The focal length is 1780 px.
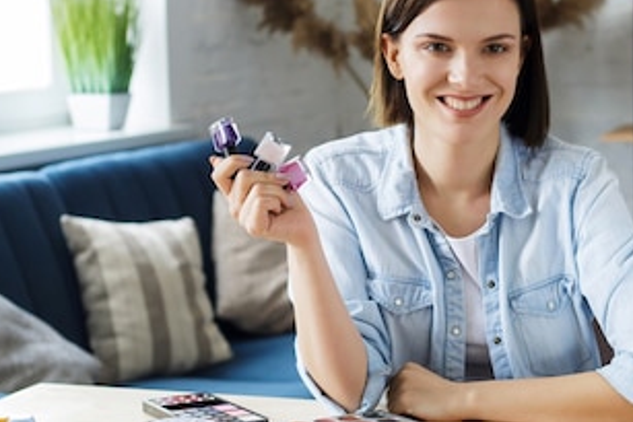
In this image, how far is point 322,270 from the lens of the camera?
223cm

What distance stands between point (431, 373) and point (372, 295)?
0.20m

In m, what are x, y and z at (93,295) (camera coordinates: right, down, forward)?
(-0.47, 0.18, 3.79)

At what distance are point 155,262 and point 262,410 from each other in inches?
65.1

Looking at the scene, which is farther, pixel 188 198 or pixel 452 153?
pixel 188 198

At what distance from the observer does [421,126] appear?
8.08 feet

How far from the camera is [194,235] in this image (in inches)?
159

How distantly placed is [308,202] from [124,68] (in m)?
2.11

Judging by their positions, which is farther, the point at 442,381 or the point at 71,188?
the point at 71,188

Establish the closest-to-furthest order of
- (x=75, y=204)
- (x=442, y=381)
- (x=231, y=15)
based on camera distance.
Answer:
(x=442, y=381)
(x=75, y=204)
(x=231, y=15)

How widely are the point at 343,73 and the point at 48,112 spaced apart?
1.26 meters

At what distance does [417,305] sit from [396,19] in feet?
1.30

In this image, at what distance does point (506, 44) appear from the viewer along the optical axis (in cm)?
242

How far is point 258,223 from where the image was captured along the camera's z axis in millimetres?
2112

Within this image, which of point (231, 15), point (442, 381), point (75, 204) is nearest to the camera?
point (442, 381)

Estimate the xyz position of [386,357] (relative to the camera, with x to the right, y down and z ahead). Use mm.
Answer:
(94, 196, 2388)

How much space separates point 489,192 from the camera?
8.01 ft

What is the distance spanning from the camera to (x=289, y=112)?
5345 millimetres

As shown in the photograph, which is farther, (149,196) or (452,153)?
(149,196)

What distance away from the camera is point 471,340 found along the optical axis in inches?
94.8

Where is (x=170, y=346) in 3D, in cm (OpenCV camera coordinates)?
(-31, 29, 382)

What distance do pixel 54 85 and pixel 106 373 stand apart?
1.15 metres

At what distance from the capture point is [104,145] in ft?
14.3
